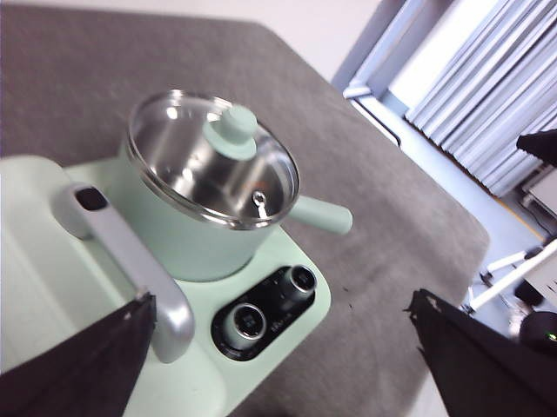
Along the gripper's forward direction, how far do the fingertips have left to the lid?
=> 222 mm
Sideways distance, fingertips to the lid?
=> left by 70 mm
